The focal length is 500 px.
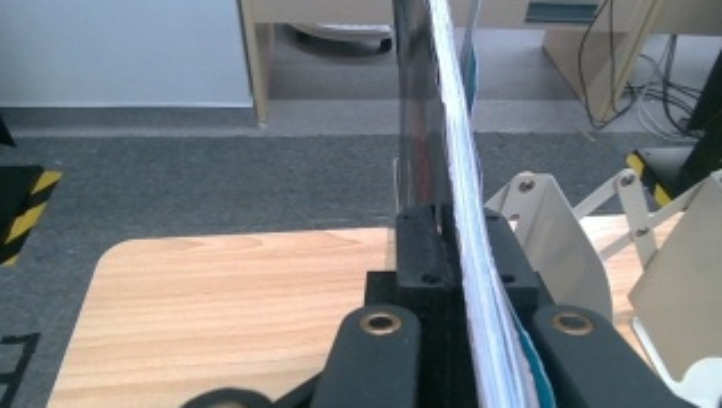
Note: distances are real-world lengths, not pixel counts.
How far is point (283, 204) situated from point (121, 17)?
25.63 inches

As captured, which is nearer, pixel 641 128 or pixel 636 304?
pixel 636 304

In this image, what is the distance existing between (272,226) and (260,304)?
93.7cm

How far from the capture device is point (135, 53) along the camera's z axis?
1446 mm

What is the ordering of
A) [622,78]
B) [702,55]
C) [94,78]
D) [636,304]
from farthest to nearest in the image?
1. [702,55]
2. [622,78]
3. [94,78]
4. [636,304]

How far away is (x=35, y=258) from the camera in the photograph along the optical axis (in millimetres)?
1233

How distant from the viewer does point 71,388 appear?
341mm

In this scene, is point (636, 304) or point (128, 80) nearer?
point (636, 304)

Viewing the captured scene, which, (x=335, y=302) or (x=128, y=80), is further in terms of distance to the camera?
(x=128, y=80)

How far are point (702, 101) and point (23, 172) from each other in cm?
192.5

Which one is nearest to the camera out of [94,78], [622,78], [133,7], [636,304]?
[636,304]

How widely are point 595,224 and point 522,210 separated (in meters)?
0.22

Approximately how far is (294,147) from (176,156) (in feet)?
1.14

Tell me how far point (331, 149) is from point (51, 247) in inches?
30.60

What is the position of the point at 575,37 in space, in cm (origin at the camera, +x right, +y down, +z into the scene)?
(81.5, -63.2, 183.1)

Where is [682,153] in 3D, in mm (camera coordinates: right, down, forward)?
(1074, -168, 1572)

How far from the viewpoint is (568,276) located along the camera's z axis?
0.26 m

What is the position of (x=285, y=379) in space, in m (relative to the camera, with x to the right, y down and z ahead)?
(-0.052, 0.123, 0.349)

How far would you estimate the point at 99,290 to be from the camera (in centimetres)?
39.8

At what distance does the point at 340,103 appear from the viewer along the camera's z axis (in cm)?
173.3

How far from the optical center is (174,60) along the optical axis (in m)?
1.47

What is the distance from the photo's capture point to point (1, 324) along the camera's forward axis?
3.620 ft

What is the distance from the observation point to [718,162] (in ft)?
4.59
